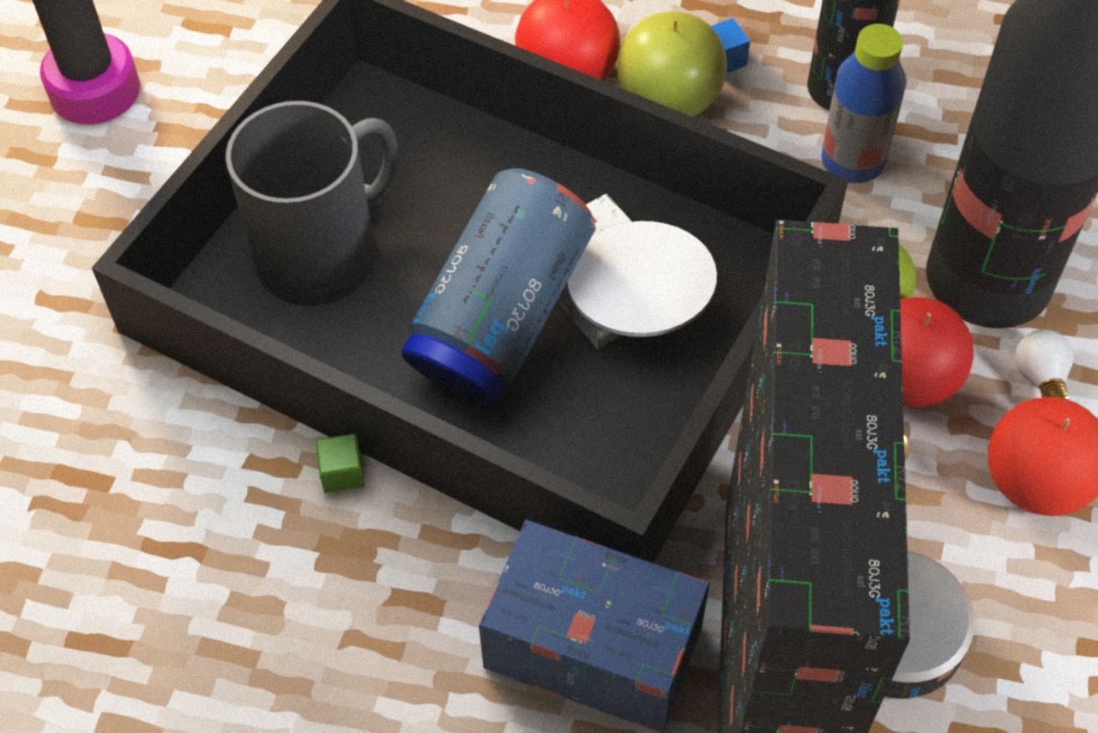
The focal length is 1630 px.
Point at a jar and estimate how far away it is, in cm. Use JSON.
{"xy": [499, 285], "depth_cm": 102.5}
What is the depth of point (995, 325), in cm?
110.7
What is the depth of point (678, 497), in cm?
99.9
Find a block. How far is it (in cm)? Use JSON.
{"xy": [340, 463], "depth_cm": 102.7}
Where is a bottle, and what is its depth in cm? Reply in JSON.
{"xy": [865, 106], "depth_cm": 111.0}
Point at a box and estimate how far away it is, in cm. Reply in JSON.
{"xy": [593, 625], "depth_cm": 92.6}
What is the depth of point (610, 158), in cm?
118.0
